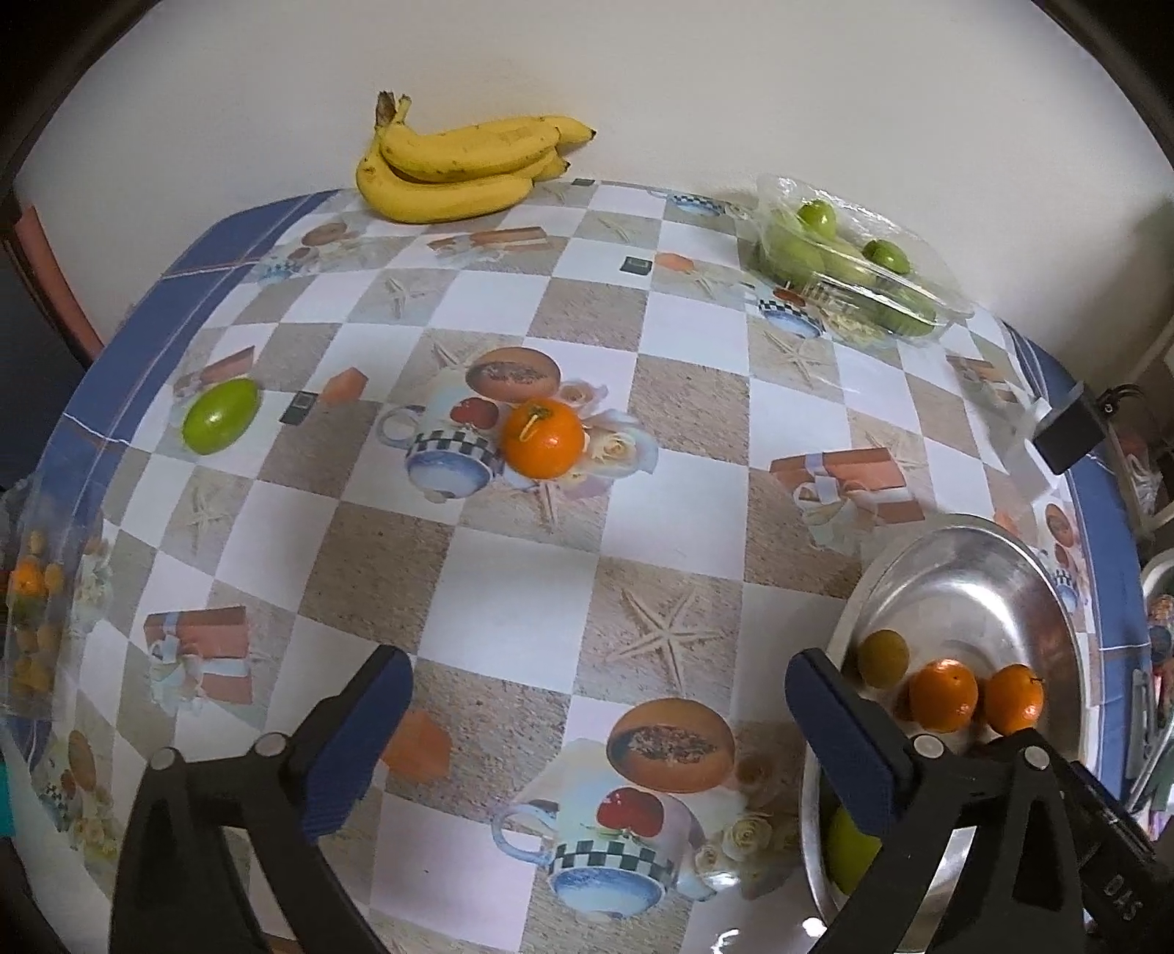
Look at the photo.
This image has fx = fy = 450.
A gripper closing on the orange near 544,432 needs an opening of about 3.7 centimetres.
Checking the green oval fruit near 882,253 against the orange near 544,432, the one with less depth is the orange.
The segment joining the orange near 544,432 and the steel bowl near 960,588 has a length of 24.3 centimetres.
